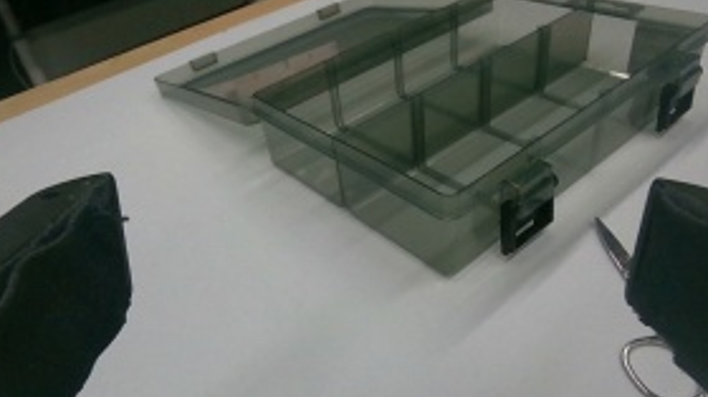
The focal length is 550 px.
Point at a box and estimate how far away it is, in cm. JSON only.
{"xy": [474, 122], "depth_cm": 28.8}
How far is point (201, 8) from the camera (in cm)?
184.3
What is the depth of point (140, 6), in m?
1.713
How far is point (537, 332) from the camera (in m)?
0.189
